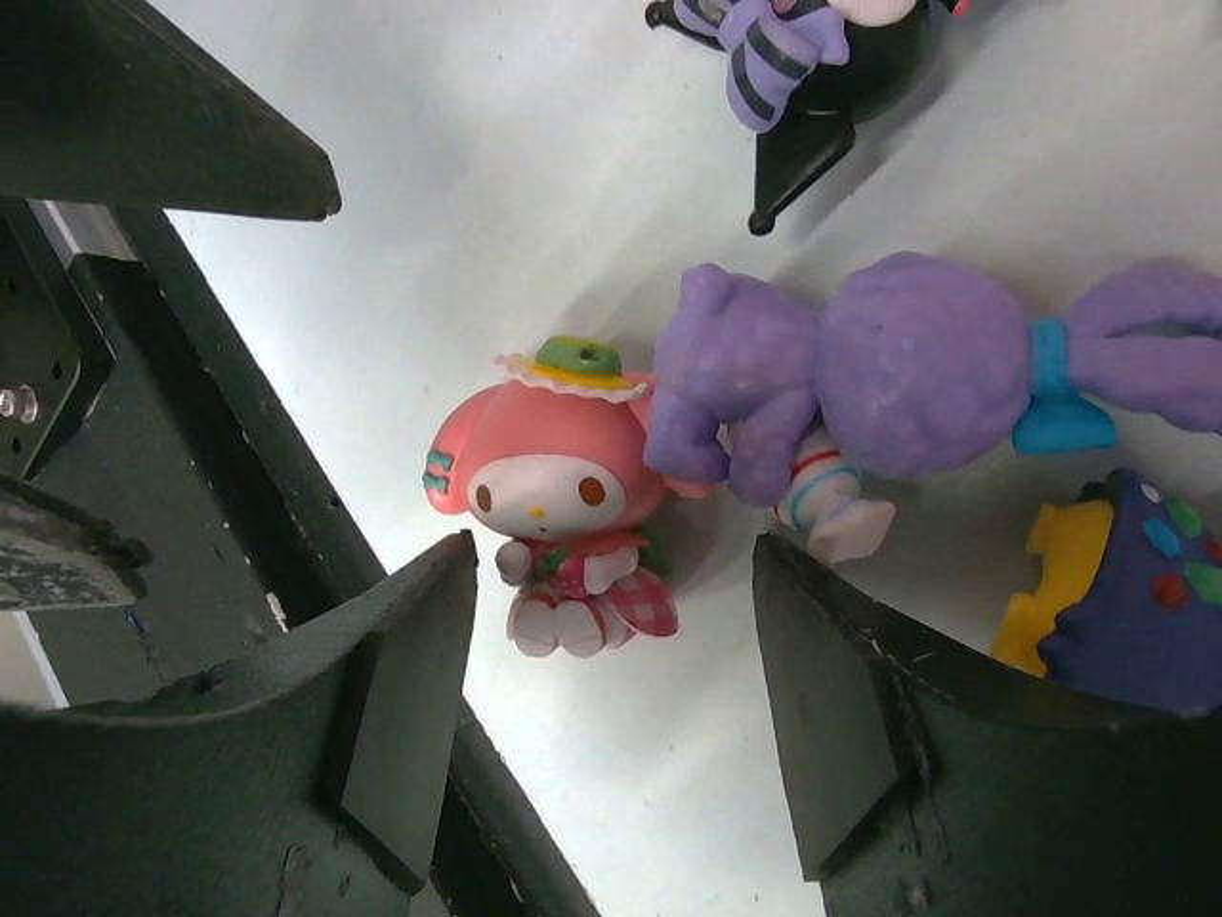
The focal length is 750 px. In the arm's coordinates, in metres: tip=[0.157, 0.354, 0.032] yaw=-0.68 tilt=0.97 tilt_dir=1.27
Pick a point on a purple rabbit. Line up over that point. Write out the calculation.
Purple rabbit: pixel (923, 363)
Going straight down, the gripper lands at: (613, 548)
Error right in the image ≈ 0.061 m
Error up in the image ≈ 0.031 m
Image right, in the arm's axes = (cos(yaw), sin(yaw)) = (cos(-0.68), sin(-0.68)) = (0.778, -0.629)
Image up, in the arm's axes = (-sin(yaw), cos(yaw)) = (0.629, 0.778)
Move = error right · image right + error up · image up = 0.061 · (0.778, -0.629) + 0.031 · (0.629, 0.778) = (0.067, -0.014) m
Target = tip + move = (0.157, 0.354) + (0.067, -0.014) = (0.224, 0.340) m
Length of the move = √(0.067² + (-0.014)²) = 0.068 m
Lined up already (within 0.02 m)? 0.068 ≥ 0.02, so no
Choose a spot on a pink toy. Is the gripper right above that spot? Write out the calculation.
Pink toy: pixel (537, 457)
Going straight down, the gripper lands at: (613, 548)
Error right in the image ≈ -0.002 m
Error up in the image ≈ 0.019 m
Image right, in the arm's axes = (cos(yaw), sin(yaw)) = (cos(-0.68), sin(-0.68)) = (0.778, -0.629)
Image up, in the arm's axes = (-sin(yaw), cos(yaw)) = (0.629, 0.778)
Move = error right · image right + error up · image up = -0.002 · (0.778, -0.629) + 0.019 · (0.629, 0.778) = (0.010, 0.016) m
Target = tip + move = (0.157, 0.354) + (0.010, 0.016) = (0.167, 0.370) m
Length of the move = √(0.010² + 0.016²) = 0.019 m
Lined up (within 0.02 m)? 0.019 < 0.02, so yes
